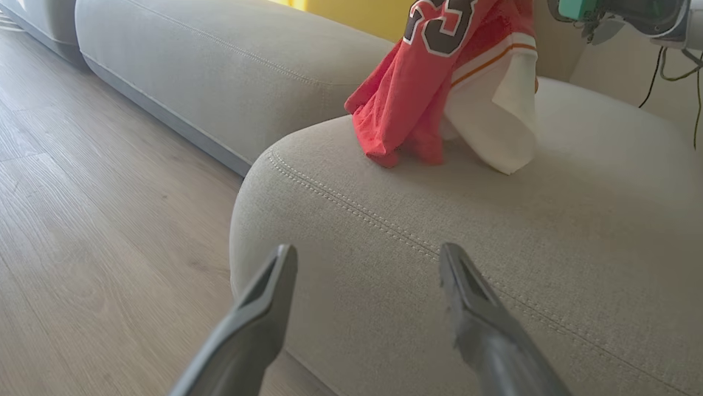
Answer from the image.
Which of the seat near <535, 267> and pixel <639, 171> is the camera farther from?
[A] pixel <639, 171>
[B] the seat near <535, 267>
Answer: A
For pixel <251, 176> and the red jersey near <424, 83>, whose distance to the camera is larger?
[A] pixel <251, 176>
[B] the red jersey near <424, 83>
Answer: A
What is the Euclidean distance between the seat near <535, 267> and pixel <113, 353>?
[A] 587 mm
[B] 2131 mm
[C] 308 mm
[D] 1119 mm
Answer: A
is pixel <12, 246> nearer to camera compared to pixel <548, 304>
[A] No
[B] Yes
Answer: A
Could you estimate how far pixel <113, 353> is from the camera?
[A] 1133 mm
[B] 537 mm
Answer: B
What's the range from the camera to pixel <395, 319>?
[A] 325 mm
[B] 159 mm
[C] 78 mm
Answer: A
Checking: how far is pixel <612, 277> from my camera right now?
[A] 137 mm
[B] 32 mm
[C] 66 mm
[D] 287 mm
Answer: D
